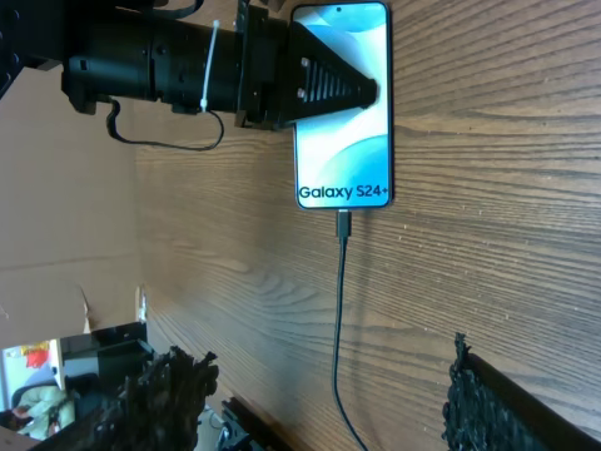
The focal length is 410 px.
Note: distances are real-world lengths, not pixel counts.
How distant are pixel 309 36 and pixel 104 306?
76.8cm

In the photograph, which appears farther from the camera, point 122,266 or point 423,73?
point 122,266

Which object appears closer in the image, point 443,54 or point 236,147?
point 443,54

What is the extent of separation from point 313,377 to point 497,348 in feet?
0.725

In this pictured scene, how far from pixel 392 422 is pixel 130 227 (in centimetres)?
70.4

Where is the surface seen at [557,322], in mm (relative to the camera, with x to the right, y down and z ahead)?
(153, 58, 230)

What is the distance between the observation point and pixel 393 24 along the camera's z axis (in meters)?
0.306

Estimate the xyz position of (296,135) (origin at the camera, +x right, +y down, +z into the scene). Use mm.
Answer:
(-3, -72, 328)

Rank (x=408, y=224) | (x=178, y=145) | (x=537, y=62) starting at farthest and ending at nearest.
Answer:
(x=178, y=145) > (x=408, y=224) > (x=537, y=62)

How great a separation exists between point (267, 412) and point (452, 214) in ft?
1.223

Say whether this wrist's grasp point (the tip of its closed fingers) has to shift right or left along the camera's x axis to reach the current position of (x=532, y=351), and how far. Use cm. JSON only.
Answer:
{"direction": "right", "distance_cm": 13.9}

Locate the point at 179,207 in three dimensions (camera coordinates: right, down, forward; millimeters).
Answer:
(-200, -30, 693)

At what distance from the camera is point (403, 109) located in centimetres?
30.6

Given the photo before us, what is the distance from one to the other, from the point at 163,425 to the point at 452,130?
10.18 inches

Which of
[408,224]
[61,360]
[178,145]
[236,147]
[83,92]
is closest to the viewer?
[83,92]

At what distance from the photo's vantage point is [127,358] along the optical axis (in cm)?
335.9

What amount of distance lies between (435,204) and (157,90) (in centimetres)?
20.8

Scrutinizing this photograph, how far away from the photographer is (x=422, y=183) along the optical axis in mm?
298

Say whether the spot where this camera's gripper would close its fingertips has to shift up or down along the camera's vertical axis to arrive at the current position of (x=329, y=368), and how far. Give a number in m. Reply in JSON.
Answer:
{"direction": "down", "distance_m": 0.110}

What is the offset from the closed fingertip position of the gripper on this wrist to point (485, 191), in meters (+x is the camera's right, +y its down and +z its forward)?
(0.115, -0.057, 0.164)

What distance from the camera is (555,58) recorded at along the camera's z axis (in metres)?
0.218

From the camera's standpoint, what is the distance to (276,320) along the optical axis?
481 millimetres

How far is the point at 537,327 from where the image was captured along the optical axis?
239mm

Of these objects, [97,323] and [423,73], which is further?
[97,323]

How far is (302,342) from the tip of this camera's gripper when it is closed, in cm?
36.0

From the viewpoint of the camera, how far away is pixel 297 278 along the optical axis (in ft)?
1.437

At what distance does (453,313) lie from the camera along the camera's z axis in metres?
0.287
